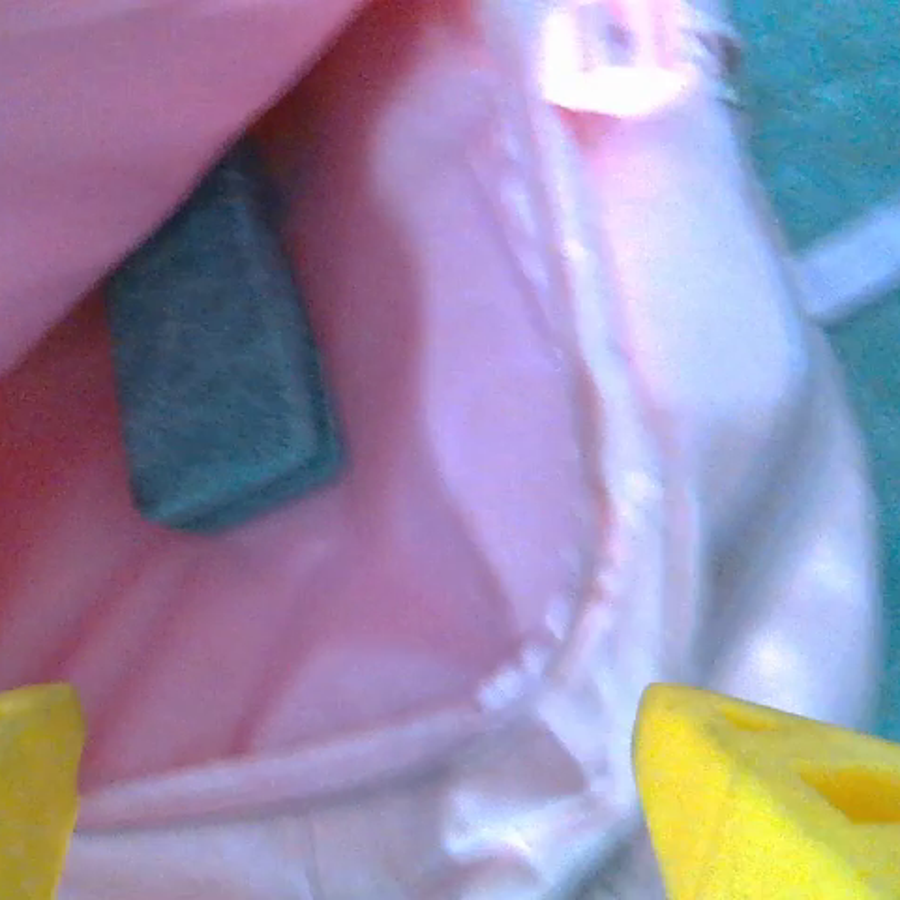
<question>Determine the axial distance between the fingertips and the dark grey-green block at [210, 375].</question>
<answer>16.1 centimeters ahead.</answer>
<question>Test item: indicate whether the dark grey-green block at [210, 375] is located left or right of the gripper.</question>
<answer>Easy: left.</answer>
